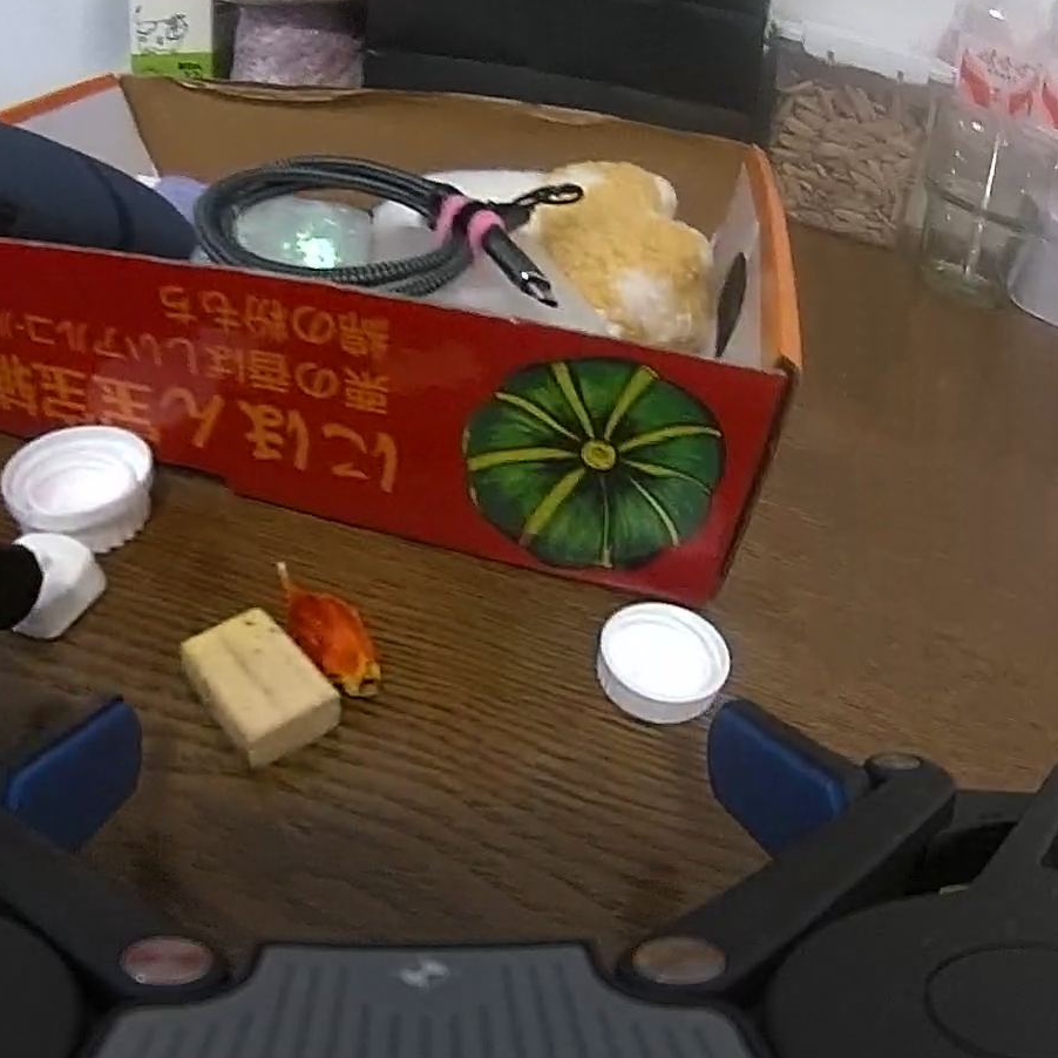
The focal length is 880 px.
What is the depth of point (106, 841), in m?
0.152
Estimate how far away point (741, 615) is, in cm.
21.4
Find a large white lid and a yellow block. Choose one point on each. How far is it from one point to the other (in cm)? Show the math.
Large white lid: at (76, 482), depth ≈ 21.3 cm
Yellow block: at (262, 703), depth ≈ 16.9 cm
Gap in the image plane ≈ 7.3 cm
Depth gap = 21.3 − 16.9 = 4.4 cm
Straight-line distance = √(gap in the image plane² + depth gap²) = √(7.3² + 4.4²) = 8.5 cm
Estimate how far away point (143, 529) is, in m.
0.225
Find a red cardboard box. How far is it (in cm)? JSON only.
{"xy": [309, 404], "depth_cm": 20.8}
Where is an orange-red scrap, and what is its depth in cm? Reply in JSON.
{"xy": [334, 638], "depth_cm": 18.4}
